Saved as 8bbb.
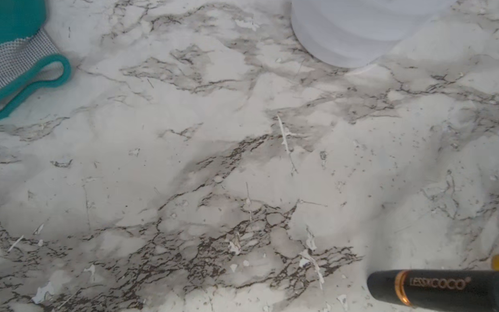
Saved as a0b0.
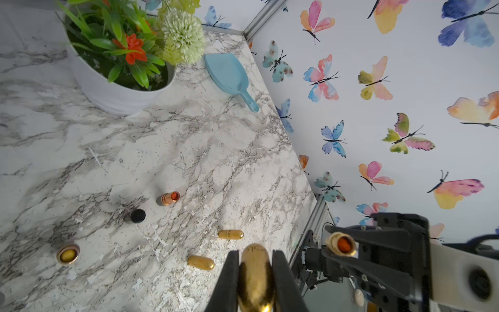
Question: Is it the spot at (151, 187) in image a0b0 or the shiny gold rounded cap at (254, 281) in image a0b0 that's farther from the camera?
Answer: spot at (151, 187) in image a0b0

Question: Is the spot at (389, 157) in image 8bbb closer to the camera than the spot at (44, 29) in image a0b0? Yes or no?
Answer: yes

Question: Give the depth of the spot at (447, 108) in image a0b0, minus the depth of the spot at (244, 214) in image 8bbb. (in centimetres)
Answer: 30.5

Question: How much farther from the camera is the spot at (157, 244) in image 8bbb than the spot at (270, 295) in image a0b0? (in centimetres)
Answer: 10.4

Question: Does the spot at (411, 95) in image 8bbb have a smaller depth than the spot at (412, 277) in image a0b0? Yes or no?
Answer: no

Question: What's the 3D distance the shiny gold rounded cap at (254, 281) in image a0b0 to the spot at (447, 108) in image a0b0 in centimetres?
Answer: 71.8

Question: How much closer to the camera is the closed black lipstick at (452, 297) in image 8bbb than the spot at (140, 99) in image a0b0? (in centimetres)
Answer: 12.2

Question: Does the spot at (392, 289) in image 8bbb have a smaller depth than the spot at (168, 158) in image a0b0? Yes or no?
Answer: yes

